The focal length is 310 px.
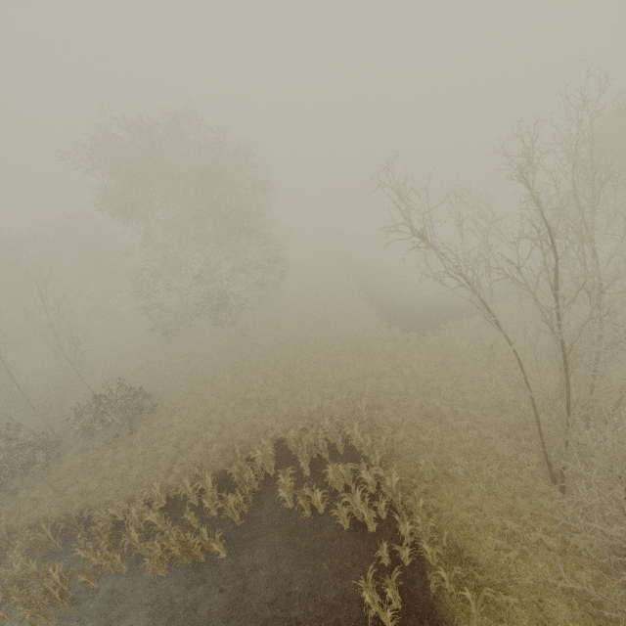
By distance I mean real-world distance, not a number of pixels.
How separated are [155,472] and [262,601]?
8783 millimetres

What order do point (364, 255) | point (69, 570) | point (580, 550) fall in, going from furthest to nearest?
point (364, 255) → point (69, 570) → point (580, 550)

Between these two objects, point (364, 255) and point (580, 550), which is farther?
point (364, 255)

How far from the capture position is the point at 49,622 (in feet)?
37.3

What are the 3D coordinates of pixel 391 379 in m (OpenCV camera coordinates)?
(4.63, 3.88, 18.39)

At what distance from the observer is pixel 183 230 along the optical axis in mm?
27469

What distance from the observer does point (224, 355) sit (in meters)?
26.2

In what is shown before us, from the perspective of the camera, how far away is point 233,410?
64.7 ft

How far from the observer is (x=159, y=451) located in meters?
17.4

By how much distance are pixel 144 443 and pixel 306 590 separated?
12645 millimetres

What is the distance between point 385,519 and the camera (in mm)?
11812

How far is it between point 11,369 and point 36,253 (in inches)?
849

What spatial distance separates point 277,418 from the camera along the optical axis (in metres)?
17.5

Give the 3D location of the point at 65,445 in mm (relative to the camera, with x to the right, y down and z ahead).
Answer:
(-15906, 8502, 20078)

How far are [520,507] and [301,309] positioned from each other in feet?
73.9

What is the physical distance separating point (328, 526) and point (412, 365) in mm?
9766

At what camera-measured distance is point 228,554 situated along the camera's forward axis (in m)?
12.2

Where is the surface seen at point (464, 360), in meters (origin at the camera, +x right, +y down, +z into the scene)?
(8.75, 2.75, 18.12)

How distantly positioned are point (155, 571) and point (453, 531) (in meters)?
10.9

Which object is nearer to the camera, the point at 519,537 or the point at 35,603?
the point at 519,537

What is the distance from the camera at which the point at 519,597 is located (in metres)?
8.91

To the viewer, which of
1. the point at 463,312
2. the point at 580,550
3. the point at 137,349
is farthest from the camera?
the point at 137,349

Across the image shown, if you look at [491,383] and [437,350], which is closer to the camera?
[491,383]
